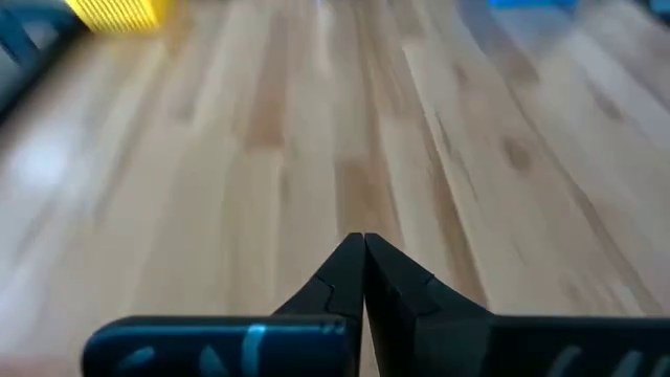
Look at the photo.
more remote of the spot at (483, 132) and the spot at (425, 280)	the spot at (483, 132)
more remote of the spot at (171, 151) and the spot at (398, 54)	the spot at (398, 54)
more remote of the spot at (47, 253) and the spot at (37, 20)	the spot at (37, 20)
